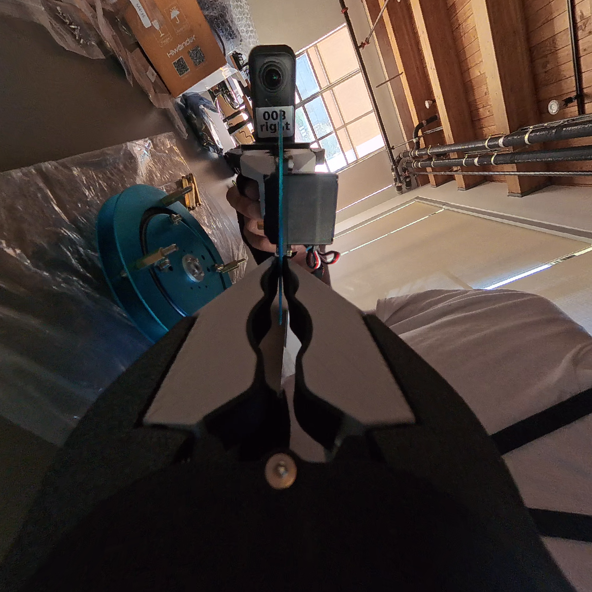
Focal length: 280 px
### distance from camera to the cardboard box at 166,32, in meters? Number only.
0.325

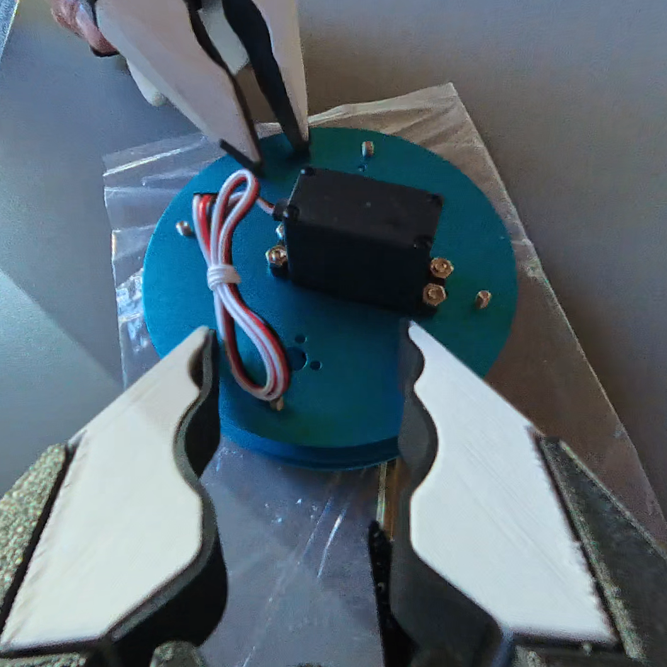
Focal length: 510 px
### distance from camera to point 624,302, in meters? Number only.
0.211

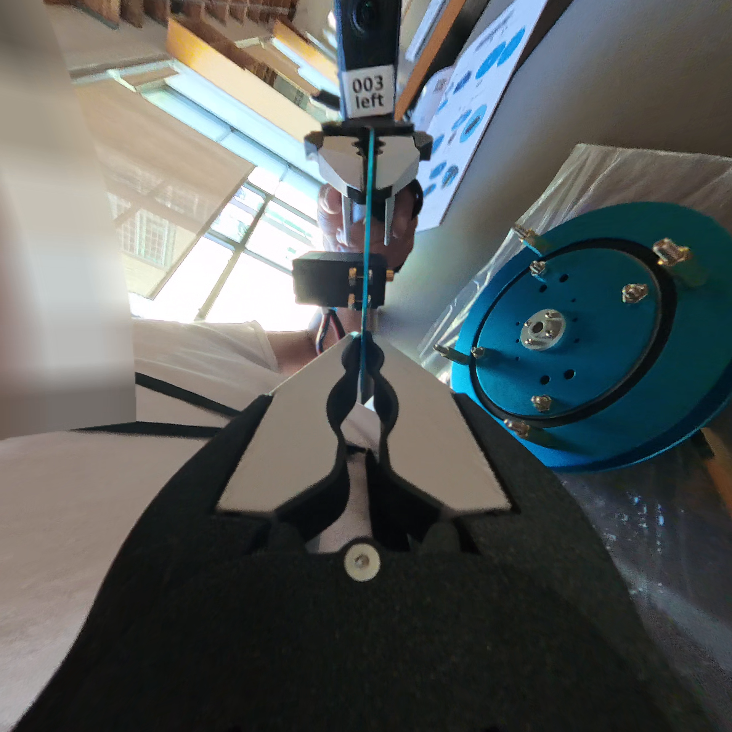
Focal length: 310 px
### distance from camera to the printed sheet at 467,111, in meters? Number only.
0.378

